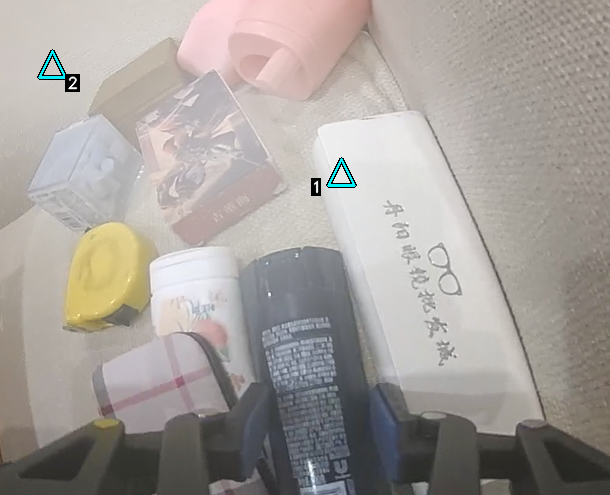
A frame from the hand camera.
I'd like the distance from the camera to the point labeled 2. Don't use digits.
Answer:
Eleven inches.
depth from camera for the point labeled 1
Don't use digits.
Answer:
Seven inches.
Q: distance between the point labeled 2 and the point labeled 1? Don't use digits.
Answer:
Ten inches.
